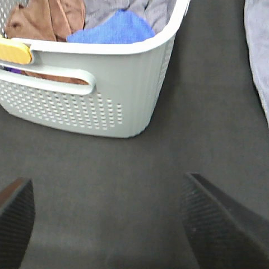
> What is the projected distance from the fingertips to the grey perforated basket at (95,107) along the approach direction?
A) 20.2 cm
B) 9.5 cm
A)
